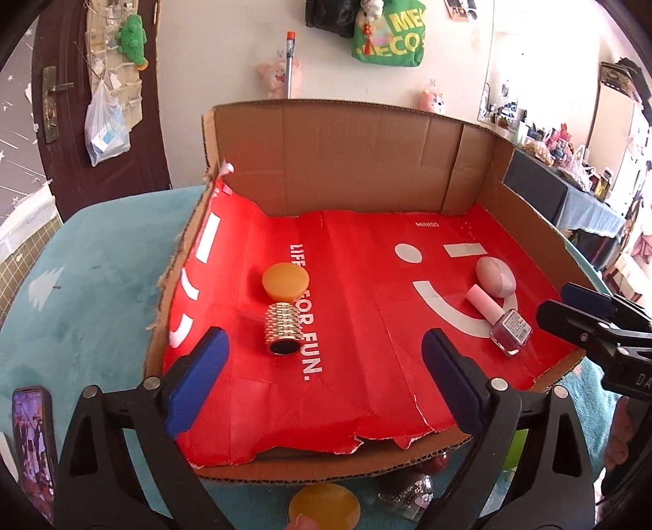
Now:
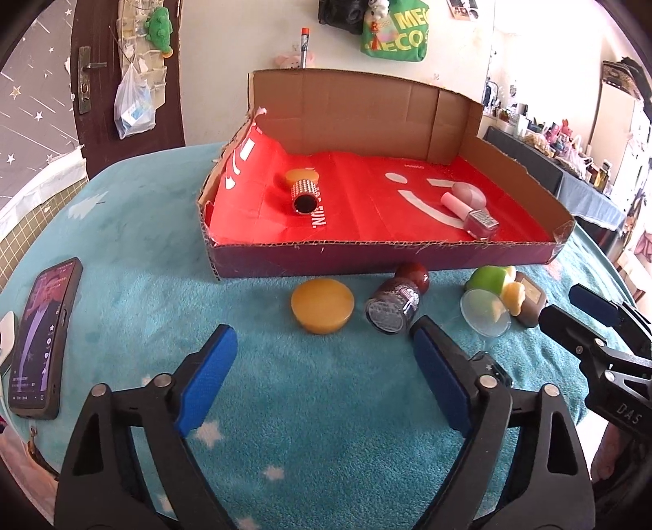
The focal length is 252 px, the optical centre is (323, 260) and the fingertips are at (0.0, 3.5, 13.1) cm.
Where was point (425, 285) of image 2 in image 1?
[440, 467]
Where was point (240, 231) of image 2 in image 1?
[209, 418]
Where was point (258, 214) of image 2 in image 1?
[229, 373]
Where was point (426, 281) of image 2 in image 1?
[444, 464]
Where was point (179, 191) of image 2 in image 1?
[135, 285]
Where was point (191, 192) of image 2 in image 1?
[148, 290]
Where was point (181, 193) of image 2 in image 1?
[137, 291]
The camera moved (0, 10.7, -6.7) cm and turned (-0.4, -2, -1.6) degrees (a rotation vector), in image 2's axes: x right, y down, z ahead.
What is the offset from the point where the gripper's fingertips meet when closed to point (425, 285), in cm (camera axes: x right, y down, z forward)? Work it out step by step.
Same point in image 1: (440, 467)
Lens distortion: too large to triangulate
Depth by eye ≈ 16.4 cm
Right of the camera ≈ 7.0 cm
Down from the camera ≈ 1.7 cm
Offset = (right, down, depth) - fingertips = (7.0, 1.7, 16.4) - (0.0, 3.5, 13.1) = (7.0, -1.8, 3.3) cm
Would closing now pinch that exact spot? no
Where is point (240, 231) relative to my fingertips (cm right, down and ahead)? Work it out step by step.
Same point in image 1: (209, 418)
Lens distortion: too large to triangulate
Depth by eye ≈ 18.1 cm
Right of the camera ≈ -6.2 cm
Down from the camera ≈ -2.2 cm
Offset = (right, down, depth) - fingertips = (-6.2, -2.2, 18.1) - (0.0, 3.5, 13.1) = (-6.2, -5.7, 5.0) cm
Would closing now pinch that exact spot? no
